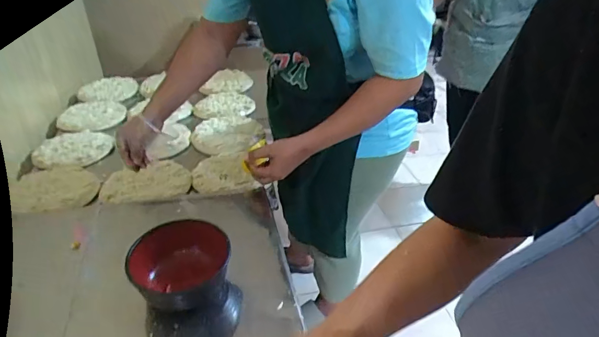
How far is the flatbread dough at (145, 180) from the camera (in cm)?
92.9
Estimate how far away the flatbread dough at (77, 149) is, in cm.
110.8
